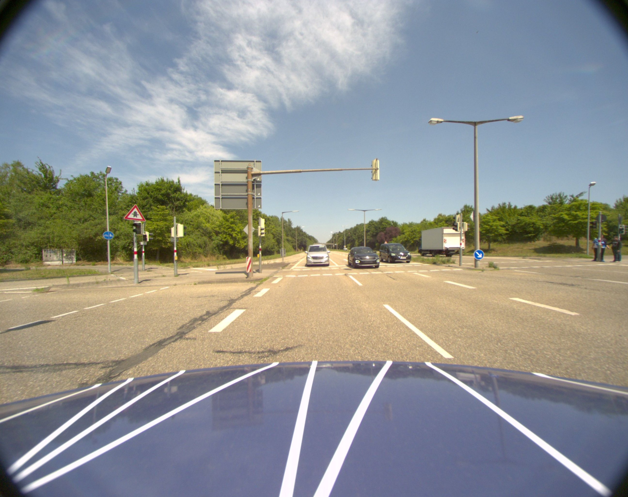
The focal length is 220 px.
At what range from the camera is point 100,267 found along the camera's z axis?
67.6ft

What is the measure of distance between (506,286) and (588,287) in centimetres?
252

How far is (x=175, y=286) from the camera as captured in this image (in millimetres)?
10267

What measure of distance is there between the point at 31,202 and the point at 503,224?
6048 centimetres

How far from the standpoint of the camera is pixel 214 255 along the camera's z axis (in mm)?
31531

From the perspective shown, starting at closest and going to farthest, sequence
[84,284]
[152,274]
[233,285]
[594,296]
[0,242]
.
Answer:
[594,296]
[233,285]
[84,284]
[152,274]
[0,242]

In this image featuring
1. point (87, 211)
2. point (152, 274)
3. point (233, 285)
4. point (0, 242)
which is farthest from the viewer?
point (87, 211)

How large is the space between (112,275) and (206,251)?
14518mm

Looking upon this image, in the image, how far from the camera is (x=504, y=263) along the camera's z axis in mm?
17169

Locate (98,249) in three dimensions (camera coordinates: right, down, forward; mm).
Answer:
(-21526, -149, 21877)

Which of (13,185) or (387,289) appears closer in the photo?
(387,289)

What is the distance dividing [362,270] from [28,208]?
113ft

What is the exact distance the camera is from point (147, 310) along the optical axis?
6.27 m

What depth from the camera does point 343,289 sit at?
8.76 metres

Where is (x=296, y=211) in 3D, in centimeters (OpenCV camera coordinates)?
(-376, -783, 4441)

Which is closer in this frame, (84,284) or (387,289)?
(387,289)

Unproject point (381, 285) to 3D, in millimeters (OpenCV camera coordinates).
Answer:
(2814, 1477, 9328)

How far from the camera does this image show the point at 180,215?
30.0 m

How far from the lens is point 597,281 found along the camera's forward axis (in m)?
8.95

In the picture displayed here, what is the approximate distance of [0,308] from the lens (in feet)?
22.6

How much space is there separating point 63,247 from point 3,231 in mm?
4278

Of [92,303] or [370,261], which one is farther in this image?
[370,261]

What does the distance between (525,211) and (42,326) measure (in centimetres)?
5437
